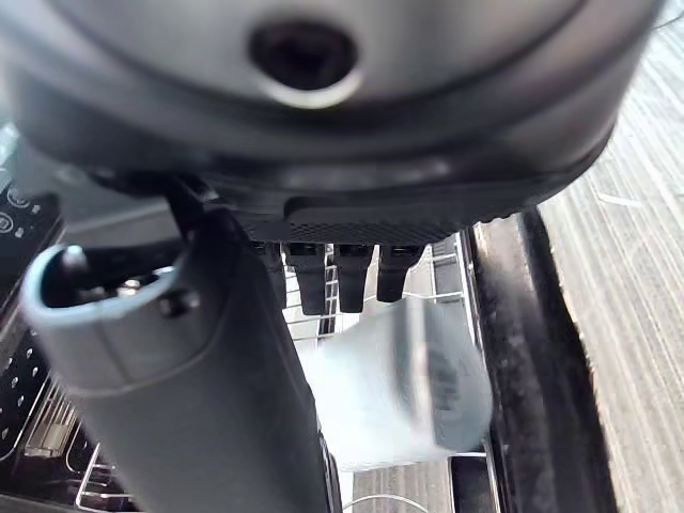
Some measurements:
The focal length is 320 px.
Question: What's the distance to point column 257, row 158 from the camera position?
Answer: I'd say 5.4 centimeters.

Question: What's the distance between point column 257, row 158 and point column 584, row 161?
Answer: That's roughly 6.2 centimeters.

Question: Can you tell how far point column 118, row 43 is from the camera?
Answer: It's about 4.0 centimeters away.

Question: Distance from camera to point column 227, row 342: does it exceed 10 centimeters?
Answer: Nope

